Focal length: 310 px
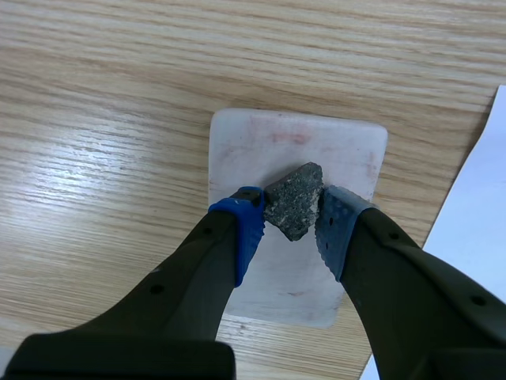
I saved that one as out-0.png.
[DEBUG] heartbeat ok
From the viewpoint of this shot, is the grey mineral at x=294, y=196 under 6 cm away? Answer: no
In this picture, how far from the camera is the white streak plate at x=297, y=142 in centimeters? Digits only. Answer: 11.3
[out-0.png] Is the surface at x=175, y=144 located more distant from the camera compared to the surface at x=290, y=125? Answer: yes
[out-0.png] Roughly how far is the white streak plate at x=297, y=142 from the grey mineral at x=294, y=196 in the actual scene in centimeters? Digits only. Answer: 2.5
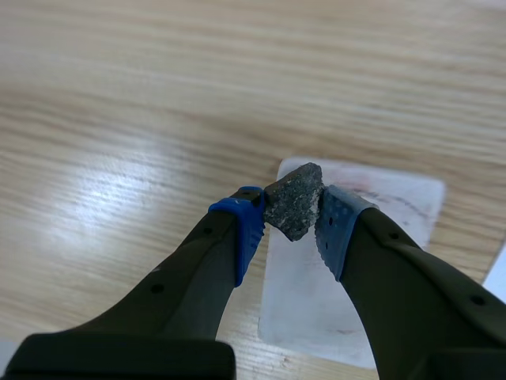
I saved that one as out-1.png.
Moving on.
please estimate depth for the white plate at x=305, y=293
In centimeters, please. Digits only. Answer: 15.1
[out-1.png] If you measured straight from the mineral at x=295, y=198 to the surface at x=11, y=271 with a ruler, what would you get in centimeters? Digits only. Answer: 20.4
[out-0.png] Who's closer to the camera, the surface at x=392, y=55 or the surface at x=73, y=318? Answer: surface at x=392, y=55
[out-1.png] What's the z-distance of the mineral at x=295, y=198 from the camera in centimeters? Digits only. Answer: 13.0
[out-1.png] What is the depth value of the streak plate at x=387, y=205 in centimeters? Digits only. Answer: 13.2
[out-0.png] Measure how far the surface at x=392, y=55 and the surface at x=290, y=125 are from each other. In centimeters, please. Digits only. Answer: 4.3
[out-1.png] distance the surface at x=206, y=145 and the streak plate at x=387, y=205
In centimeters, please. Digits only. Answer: 8.4
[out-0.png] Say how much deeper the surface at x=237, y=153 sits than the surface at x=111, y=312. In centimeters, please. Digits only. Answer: 5.1
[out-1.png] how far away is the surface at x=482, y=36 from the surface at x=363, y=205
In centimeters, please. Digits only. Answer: 6.9
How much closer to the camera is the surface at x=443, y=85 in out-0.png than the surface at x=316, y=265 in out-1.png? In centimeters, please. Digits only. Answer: 3.2
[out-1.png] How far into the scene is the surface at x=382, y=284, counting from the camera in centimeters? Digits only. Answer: 9.4
